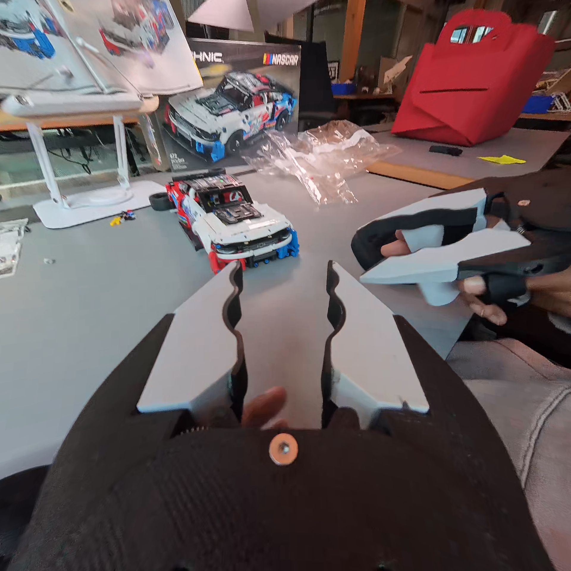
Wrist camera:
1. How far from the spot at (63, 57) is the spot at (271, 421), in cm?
About 55.2 cm apart.
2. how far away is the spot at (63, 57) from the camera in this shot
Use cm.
34.3 cm.
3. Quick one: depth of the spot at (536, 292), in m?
About 0.191 m from the camera.
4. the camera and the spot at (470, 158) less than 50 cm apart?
No.
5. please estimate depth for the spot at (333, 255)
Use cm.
33.6 cm or so.
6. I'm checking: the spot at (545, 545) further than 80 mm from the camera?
Yes.
